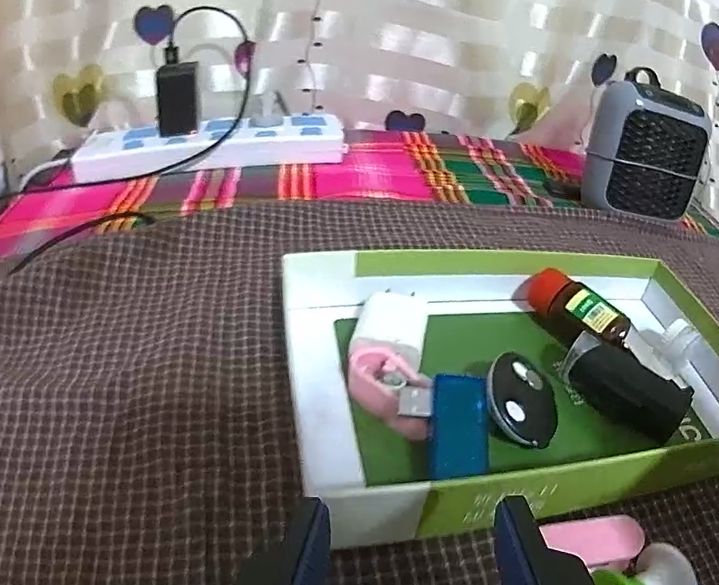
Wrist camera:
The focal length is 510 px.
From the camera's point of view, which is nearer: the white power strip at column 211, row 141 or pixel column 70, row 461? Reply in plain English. Pixel column 70, row 461, by the look of it.
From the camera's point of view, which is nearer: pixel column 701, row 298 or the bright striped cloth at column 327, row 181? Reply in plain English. Pixel column 701, row 298, by the look of it.
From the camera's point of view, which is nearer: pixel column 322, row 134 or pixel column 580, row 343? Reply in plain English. Pixel column 580, row 343, by the look of it.
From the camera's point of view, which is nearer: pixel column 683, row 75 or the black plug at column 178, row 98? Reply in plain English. The black plug at column 178, row 98, by the look of it.
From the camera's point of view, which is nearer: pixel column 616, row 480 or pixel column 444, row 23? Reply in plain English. Pixel column 616, row 480, by the look of it.
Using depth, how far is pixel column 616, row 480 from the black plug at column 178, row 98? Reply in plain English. Around 442 millimetres.
